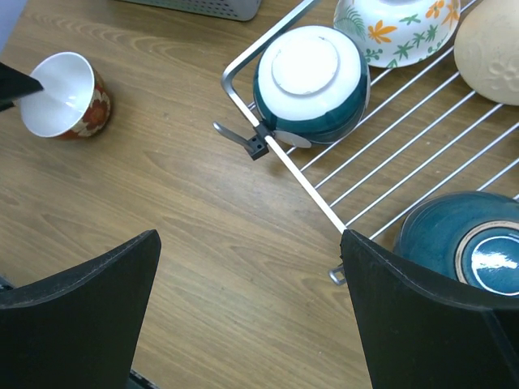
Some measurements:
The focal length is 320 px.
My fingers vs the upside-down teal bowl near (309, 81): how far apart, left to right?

right: 4.8 centimetres

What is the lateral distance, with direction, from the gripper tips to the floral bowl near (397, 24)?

right: 13.0 centimetres

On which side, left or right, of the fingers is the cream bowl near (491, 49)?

right

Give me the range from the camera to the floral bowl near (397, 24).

28.3 centimetres

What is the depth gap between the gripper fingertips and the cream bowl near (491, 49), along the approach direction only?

18.1 centimetres

